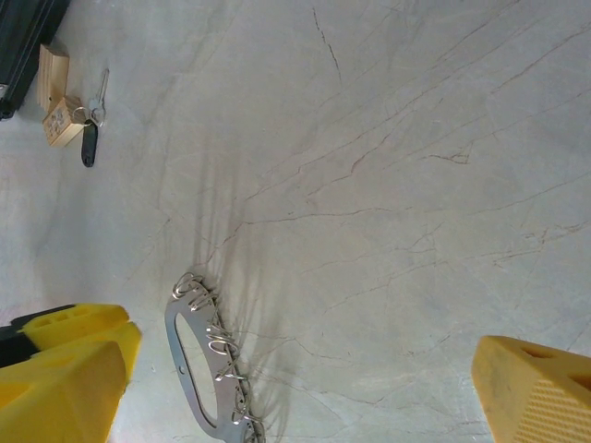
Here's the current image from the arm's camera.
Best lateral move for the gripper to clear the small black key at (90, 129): right.
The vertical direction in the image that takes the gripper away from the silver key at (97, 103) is down.
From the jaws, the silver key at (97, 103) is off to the left as seen in the photo.
